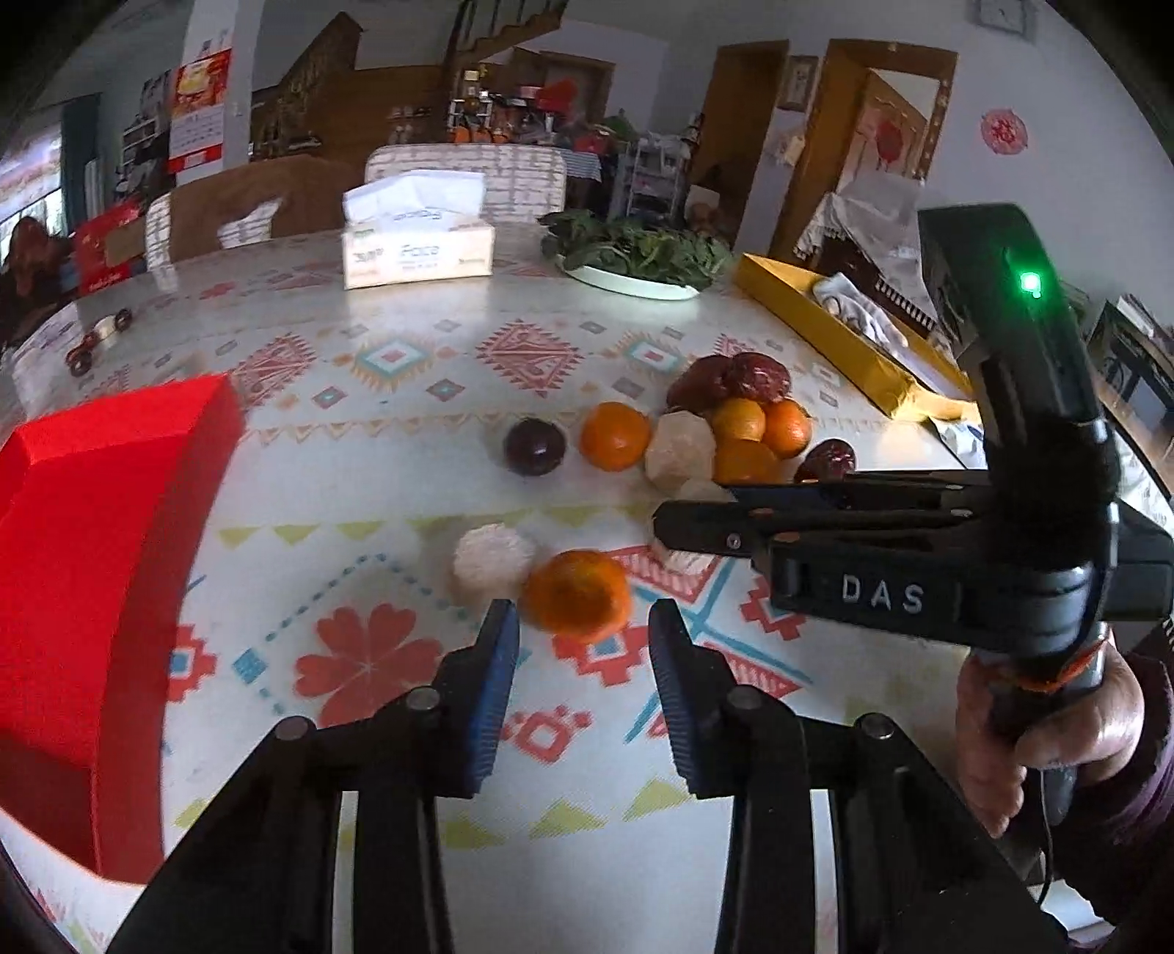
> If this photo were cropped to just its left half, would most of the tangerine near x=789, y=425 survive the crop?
no
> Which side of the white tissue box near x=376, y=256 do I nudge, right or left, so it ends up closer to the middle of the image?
left
